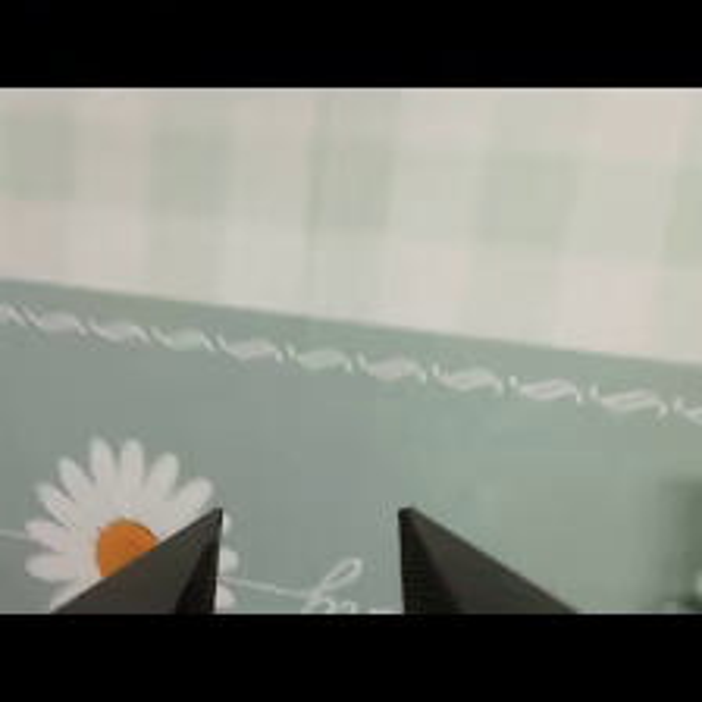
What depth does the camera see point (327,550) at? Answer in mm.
372 mm
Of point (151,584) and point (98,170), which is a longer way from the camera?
point (98,170)
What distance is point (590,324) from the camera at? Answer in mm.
334 mm
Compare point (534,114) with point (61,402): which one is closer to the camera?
point (534,114)
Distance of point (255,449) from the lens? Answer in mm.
376 mm
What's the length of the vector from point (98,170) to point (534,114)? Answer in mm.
217 mm
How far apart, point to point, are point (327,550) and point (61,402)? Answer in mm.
166 mm
